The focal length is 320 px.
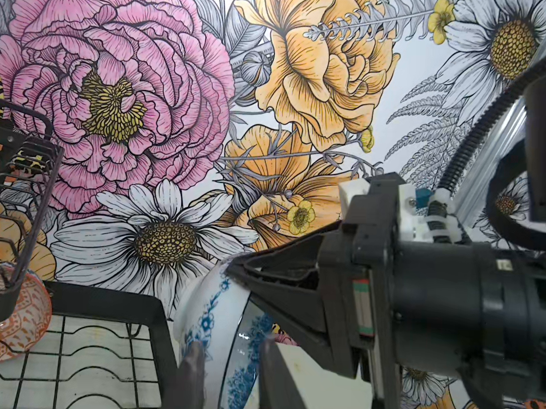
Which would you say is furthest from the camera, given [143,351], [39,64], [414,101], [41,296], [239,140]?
[414,101]

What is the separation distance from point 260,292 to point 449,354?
0.091 meters

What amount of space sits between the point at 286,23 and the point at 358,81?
0.550ft

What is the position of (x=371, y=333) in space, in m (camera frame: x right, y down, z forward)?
(0.042, 0.053, 0.153)

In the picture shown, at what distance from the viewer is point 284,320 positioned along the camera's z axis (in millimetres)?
181

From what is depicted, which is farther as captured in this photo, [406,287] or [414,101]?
[414,101]

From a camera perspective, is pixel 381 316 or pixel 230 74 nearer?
pixel 381 316

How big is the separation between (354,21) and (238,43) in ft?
0.666

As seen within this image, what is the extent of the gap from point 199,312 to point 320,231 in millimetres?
88

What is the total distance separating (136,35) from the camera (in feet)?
1.378

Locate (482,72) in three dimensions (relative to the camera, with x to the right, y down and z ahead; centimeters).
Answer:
(40.4, -24.5, 66.6)

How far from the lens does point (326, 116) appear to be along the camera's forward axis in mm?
577

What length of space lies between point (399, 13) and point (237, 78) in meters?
0.307

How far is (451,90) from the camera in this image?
0.657 m

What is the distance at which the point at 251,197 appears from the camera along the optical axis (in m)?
0.577

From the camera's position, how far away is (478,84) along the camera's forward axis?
67.5 centimetres

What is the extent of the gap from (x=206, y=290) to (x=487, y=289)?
0.462 ft

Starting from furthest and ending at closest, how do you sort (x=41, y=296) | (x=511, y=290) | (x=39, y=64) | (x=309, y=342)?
1. (x=39, y=64)
2. (x=41, y=296)
3. (x=309, y=342)
4. (x=511, y=290)

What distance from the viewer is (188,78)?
0.466 m

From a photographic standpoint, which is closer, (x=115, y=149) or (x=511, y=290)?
(x=511, y=290)

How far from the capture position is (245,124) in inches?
20.71

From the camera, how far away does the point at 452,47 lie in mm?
623

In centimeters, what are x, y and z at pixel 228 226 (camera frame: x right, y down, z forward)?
(-8.5, 3.5, 57.8)
